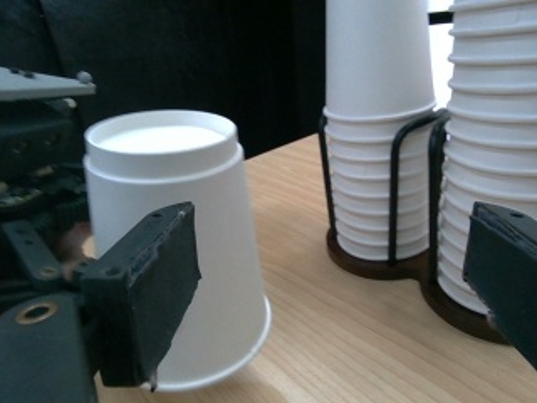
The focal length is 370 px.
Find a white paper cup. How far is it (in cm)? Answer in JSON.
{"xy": [378, 61], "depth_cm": 24.3}
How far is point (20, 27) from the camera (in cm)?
94.0
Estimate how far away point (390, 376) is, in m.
0.223
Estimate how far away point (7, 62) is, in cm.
94.5
